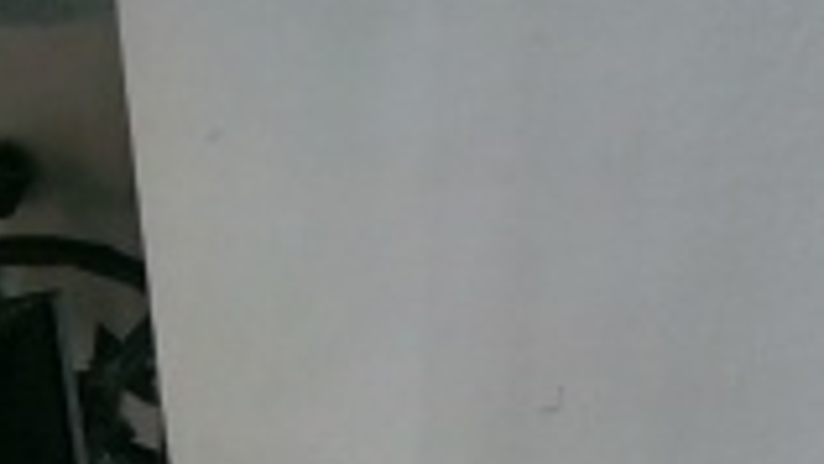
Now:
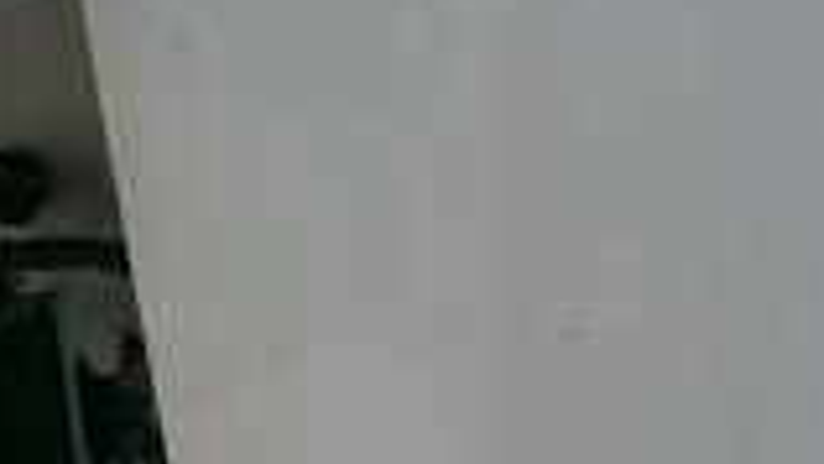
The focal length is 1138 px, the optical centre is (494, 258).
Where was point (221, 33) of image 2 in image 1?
[251, 122]
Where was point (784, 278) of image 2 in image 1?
[747, 371]
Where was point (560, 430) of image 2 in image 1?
out of view
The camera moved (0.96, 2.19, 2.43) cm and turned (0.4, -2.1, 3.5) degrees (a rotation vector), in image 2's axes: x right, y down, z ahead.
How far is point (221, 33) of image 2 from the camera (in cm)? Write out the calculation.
In image 1: (251, 122)
Lens distortion: small
Corrected for the turn = (251, 122) rotated by (-0.4, 2.1, -3.5) degrees = (287, 145)
Shift in y = 145 - 33 = 112 px
Pixels from centre = 145 - 258 = -113 px
Depth = (focal length × move down - pixels from centre × move ahead) / shift = (1138 × 2.19 - (-113) × 2.43) / 112 = (2492.22 - (-274.59)) / 112 = 2766.81 / 112 = 24.7 cm
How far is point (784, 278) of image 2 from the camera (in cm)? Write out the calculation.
In image 1: (747, 371)
Lens distortion: small
Corrected for the turn = (747, 371) rotated by (-0.4, 2.1, -3.5) degrees = (798, 363)
Shift in y = 363 - 278 = 85 px
Pixels from centre = 363 - 258 = 105 px
Depth = (focal length × move down - pixels from centre × move ahead) / shift = (1138 × 2.19 - 105 × 2.43) / 85 = (2492.22 - 255.15) / 85 = 2237.07 / 85 = 26.3 cm
